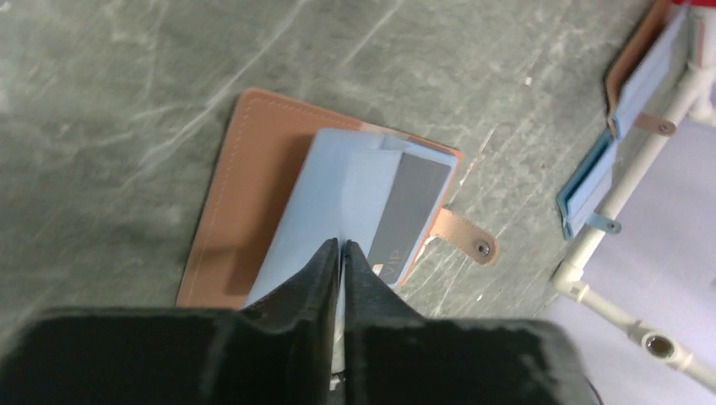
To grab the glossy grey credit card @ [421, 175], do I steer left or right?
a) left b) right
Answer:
b)
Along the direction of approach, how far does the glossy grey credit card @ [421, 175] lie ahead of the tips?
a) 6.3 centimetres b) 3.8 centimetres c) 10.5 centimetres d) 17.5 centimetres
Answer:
a)
